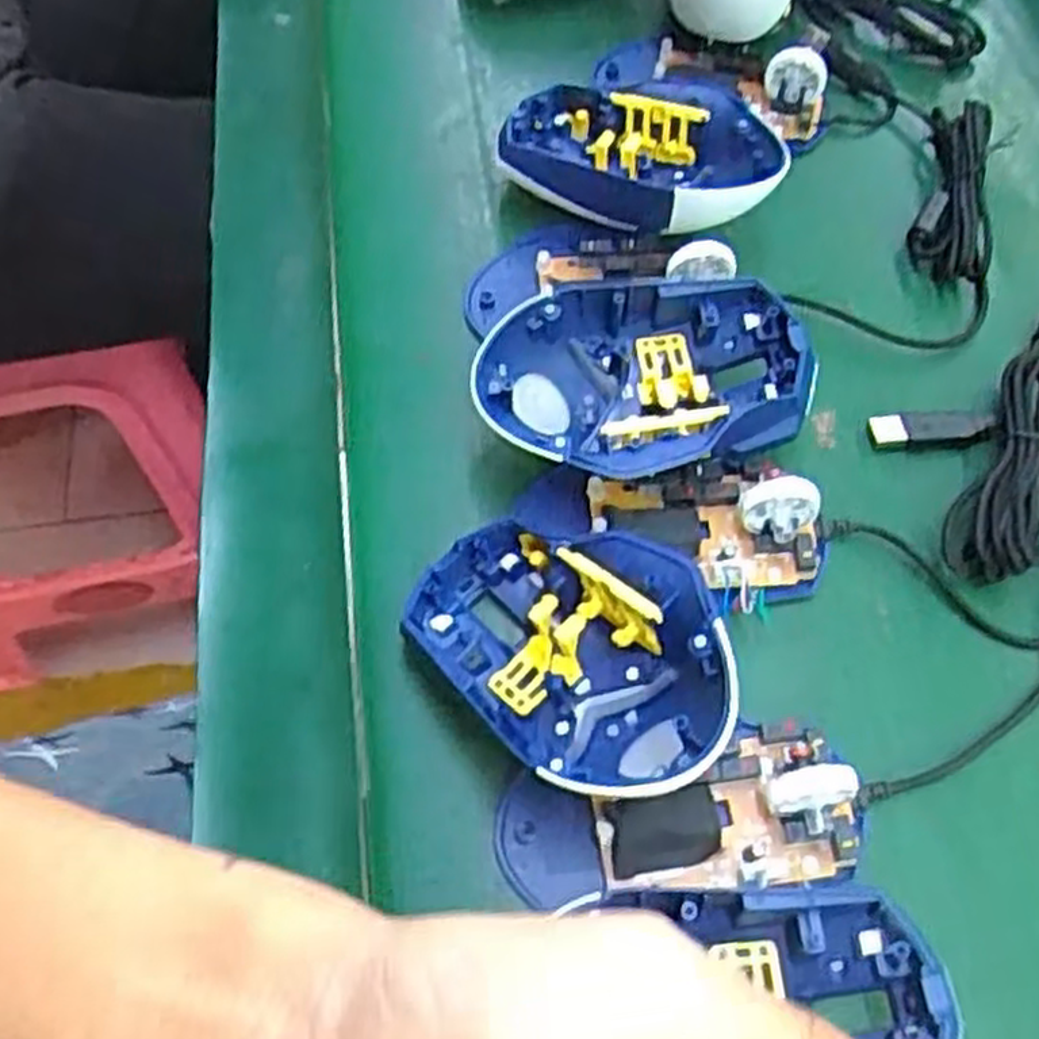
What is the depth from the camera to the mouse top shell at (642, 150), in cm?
43.6
